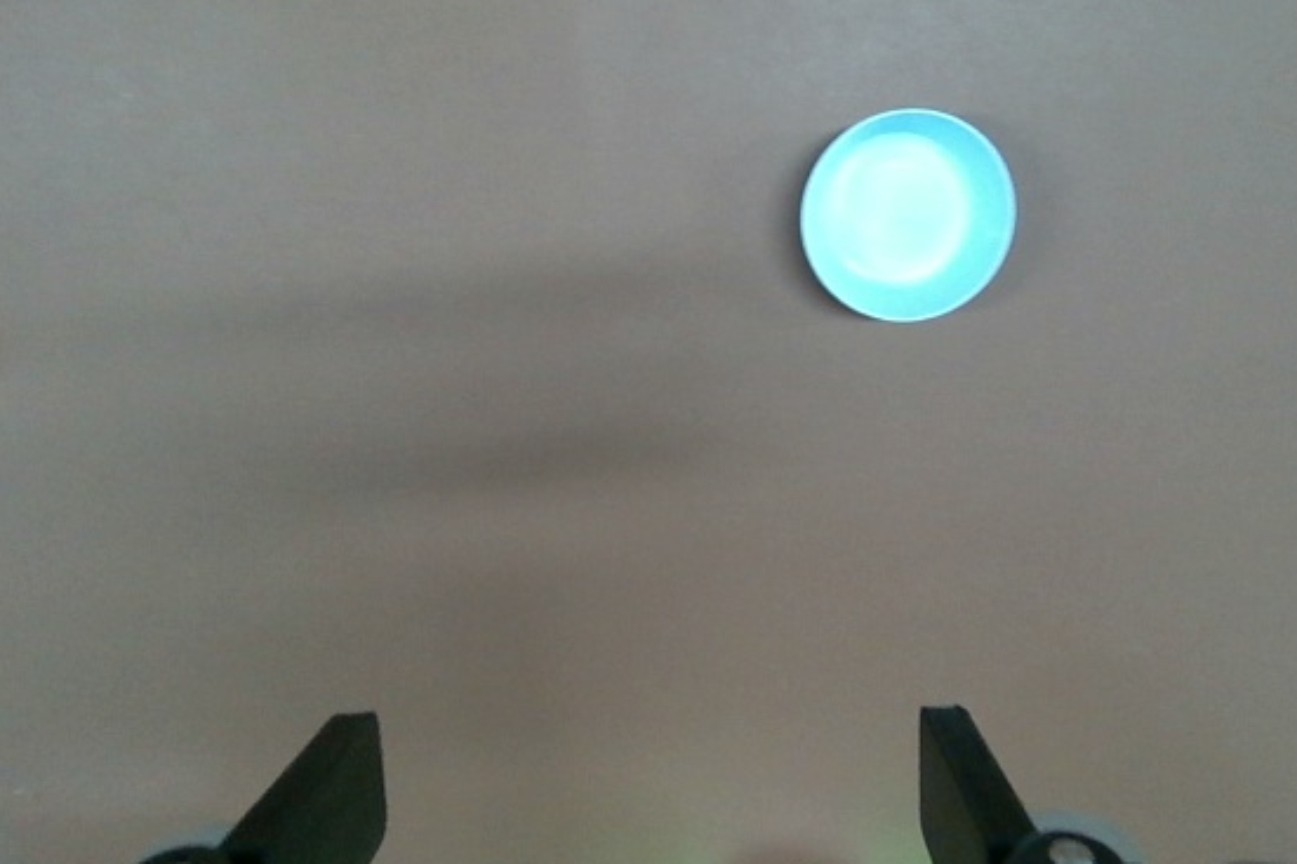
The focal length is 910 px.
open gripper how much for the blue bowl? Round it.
12 centimeters
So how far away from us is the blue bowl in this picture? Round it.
55 centimeters
